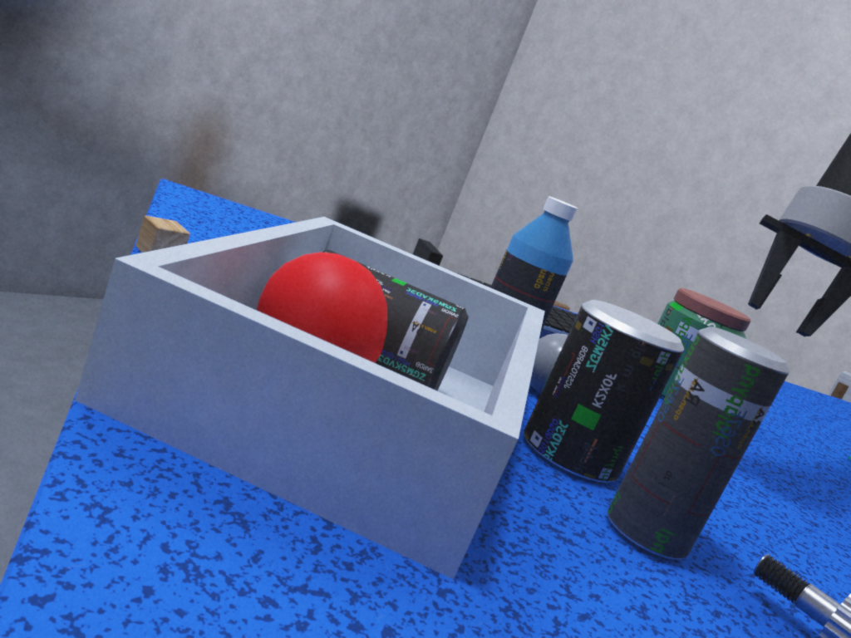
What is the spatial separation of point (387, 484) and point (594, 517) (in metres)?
0.180

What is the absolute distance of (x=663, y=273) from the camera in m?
3.145

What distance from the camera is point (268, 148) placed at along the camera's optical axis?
2989mm

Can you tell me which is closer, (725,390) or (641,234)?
(725,390)

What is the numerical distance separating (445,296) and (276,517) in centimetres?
30.8

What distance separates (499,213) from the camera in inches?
146.16

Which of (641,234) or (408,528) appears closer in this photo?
(408,528)

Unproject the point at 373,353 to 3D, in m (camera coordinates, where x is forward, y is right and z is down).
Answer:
(0.418, -0.029, 0.019)

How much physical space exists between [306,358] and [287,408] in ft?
0.085

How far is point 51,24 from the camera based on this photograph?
227.8 centimetres

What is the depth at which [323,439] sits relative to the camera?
34.4 centimetres

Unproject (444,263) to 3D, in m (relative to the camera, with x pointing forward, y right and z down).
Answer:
(3.930, 0.097, -0.288)

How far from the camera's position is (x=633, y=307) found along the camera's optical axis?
10.578ft

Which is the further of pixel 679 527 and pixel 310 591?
pixel 679 527

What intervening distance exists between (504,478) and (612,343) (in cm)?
11.1

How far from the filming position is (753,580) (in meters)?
0.467

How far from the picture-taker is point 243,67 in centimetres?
276.3

